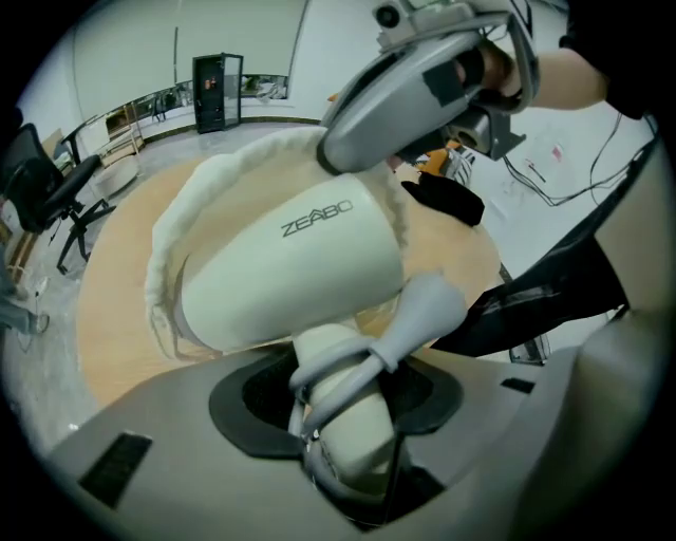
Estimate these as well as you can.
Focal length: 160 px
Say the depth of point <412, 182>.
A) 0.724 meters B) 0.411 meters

B

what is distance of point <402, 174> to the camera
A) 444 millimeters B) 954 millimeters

A

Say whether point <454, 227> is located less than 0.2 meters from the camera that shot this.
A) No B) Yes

A

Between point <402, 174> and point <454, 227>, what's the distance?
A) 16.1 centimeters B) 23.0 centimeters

B

